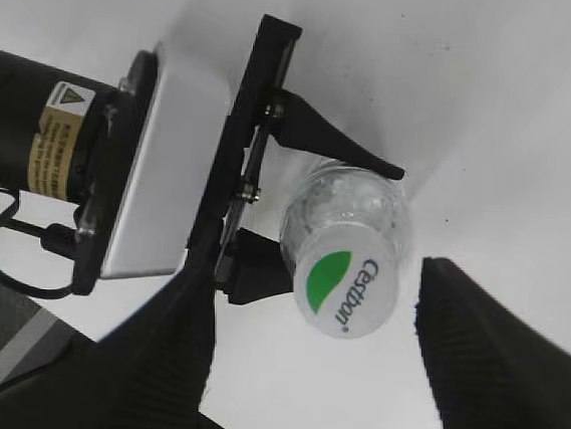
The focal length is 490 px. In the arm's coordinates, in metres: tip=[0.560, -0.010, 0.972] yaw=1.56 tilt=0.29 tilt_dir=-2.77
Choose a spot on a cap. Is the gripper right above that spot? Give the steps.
Cap: pixel (347, 283)
Going straight down, the gripper lands at: (324, 273)
Error right in the image ~ 0.006 m
Error up in the image ~ -0.002 m
Image right, in the arm's axes = (cos(yaw), sin(yaw)) = (cos(1.56), sin(1.56)) = (0.011, 1.000)
Image up, in the arm's axes = (-sin(yaw), cos(yaw)) = (-1.000, 0.011)
Move = error right * image right + error up * image up = 0.006 * (0.011, 1.000) + (-0.002) * (-1.000, 0.011) = (0.002, 0.006) m
Goal = tip + move = (0.560, -0.010) + (0.002, 0.006) = (0.562, -0.004) m
Distance to move = sqrt(0.002**2 + 0.006**2) = 0.006 m
Lined up (within 0.02 m)? 0.006 < 0.02, so yes
